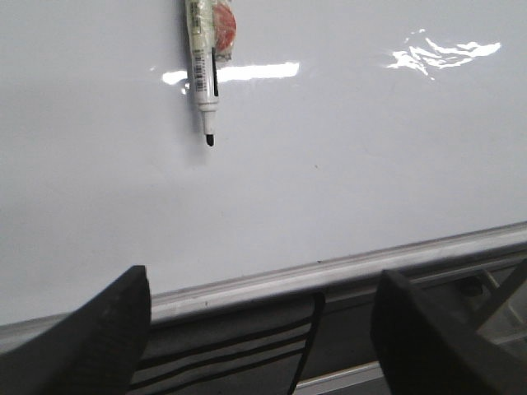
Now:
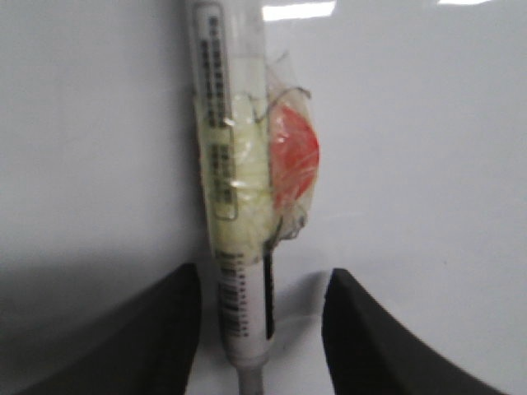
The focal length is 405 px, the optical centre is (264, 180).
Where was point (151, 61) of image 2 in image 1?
out of view
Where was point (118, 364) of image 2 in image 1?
on the gripper
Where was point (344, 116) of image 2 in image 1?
[248, 18]
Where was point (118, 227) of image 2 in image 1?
[149, 60]
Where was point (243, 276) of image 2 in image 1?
[203, 60]
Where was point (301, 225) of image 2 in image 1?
[230, 61]
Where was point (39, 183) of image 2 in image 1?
[119, 34]
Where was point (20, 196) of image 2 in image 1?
[111, 39]
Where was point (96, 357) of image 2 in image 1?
on the gripper
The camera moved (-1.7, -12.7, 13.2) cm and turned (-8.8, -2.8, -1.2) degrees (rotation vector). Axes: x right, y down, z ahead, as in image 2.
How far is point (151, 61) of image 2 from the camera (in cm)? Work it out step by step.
Match in image 1: out of view, so can't triangulate
Estimated depth ≈ 9.8 cm
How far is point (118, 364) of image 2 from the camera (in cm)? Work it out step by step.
Match in image 1: it moves with the camera, so can't triangulate
Estimated depth ≈ 6.8 cm
